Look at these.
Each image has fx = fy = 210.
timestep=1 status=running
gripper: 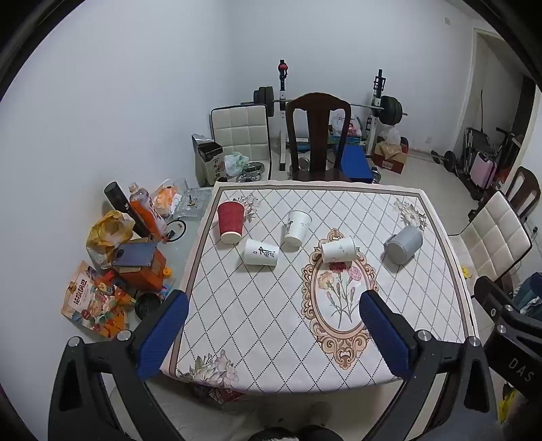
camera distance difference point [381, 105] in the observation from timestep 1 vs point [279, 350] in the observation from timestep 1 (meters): 1.205
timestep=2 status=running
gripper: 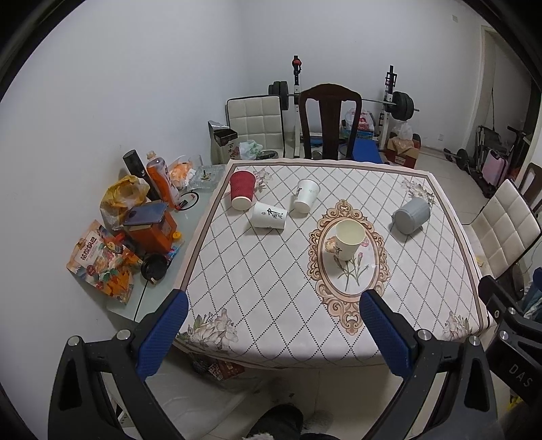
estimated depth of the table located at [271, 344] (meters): 0.383
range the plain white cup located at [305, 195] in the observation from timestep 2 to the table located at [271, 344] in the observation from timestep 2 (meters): 0.399
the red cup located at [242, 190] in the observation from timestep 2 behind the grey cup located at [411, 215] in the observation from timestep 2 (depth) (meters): 0.140
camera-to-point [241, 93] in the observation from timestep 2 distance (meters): 1.590
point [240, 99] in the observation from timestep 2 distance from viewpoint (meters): 1.260
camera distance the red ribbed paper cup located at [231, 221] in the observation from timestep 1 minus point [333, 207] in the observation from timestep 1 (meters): -0.101
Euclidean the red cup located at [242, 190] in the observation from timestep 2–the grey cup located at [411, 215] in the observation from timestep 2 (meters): 0.492
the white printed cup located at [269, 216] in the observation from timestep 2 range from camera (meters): 0.542
